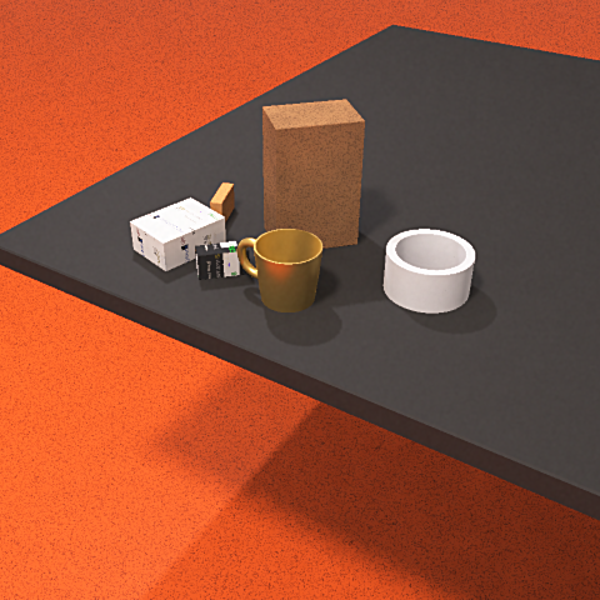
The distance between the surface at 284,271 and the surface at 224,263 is 106 millimetres.
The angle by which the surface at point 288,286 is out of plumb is 6 degrees.
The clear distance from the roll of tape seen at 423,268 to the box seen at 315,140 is 70 millimetres.
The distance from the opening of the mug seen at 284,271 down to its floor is 59 millimetres.
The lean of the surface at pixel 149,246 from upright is 0 degrees.
